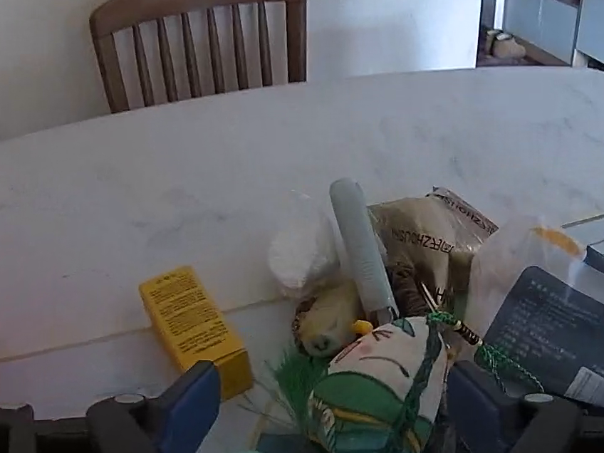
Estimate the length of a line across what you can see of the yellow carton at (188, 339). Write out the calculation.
Physical size ≈ 3.2 cm
Edge pixels: (167, 353), (224, 318)
Size in pixels = √((224 − 167)² + (353 − 318)²) = 67 px
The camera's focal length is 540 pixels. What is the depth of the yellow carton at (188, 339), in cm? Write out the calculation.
Depth = focal length × physical size ÷ size in pixels = 540 × 3.2 ÷ 67 = 25.8 cm
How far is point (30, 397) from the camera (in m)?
0.245
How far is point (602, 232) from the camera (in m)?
0.349
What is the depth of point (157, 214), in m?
0.370
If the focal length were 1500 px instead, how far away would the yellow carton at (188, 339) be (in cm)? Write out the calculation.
Depth = focal length × physical size ÷ size in pixels = 1500 × 3.2 ÷ 67 = 71.6 cm
